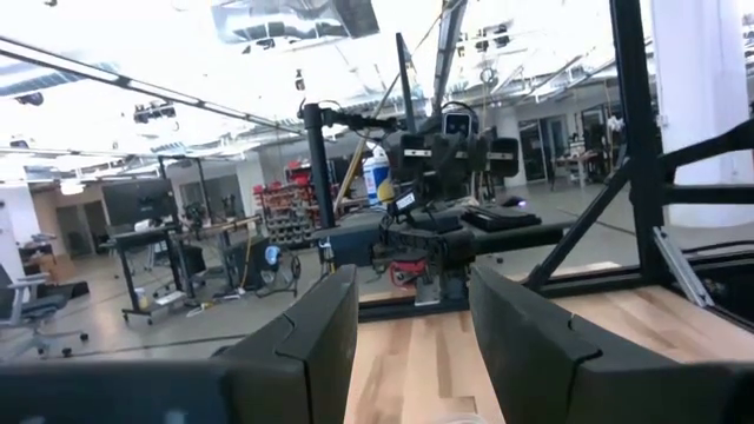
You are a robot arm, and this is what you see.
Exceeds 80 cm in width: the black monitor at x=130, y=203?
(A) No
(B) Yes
(A)
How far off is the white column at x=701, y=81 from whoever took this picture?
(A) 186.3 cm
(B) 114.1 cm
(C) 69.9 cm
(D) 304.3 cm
(D)
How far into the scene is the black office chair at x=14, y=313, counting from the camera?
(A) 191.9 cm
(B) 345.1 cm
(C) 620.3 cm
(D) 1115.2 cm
(B)
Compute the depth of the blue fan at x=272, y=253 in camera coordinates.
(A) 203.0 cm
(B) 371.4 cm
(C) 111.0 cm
(B)
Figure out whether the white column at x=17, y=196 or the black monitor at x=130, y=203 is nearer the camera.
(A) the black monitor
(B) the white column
(A)
